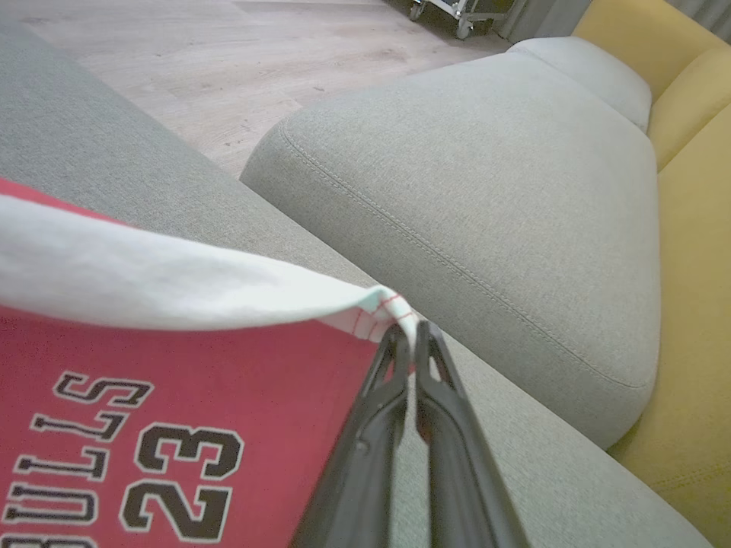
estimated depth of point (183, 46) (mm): 1202
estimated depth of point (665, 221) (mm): 739
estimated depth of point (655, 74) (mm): 1863
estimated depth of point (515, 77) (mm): 819
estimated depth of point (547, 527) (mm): 193
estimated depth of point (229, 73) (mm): 1185
